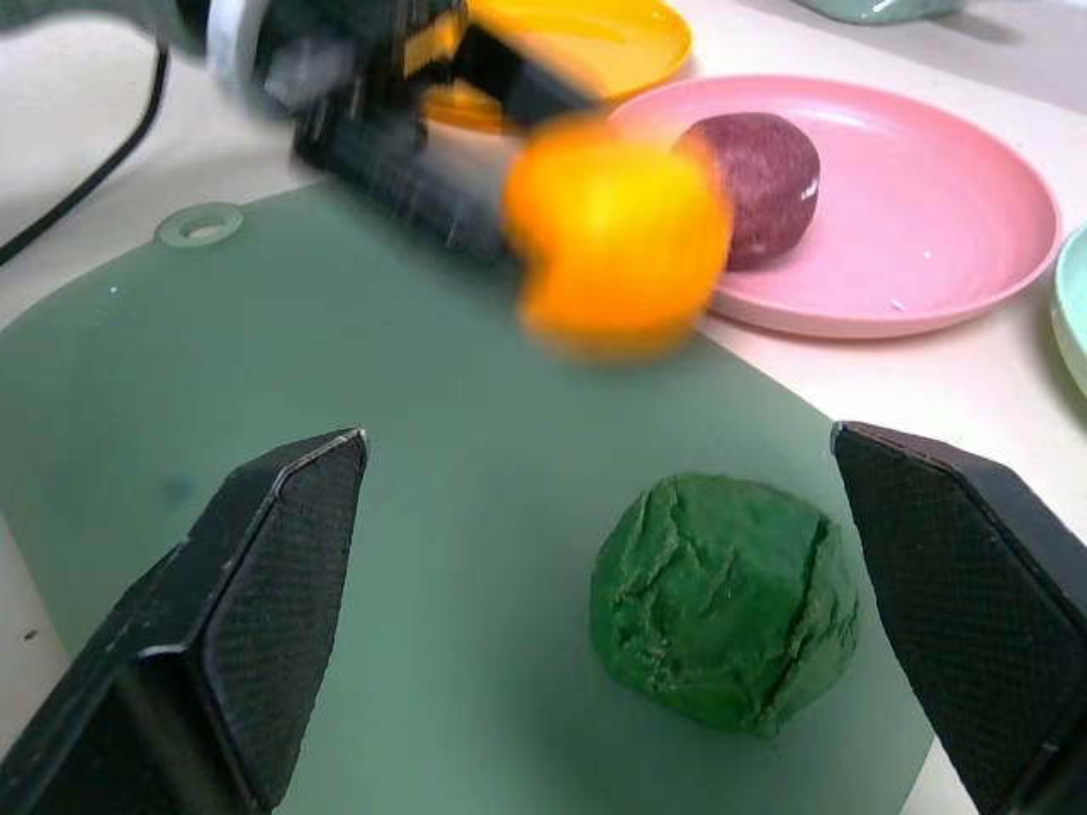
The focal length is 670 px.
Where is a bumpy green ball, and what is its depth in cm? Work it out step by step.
Pixel: (726, 603)
Edge pixels: (678, 712), (776, 488)
Apparent size = √((776 − 678)² + (712 − 488)²) = 244 px
Real size ≈ 5.6 cm
Distance = focal length × real size / apparent size = 670 × 5.6 / 244 = 15.4 cm
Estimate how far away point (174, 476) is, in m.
0.206
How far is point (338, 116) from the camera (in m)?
0.187
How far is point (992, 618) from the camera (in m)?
0.067
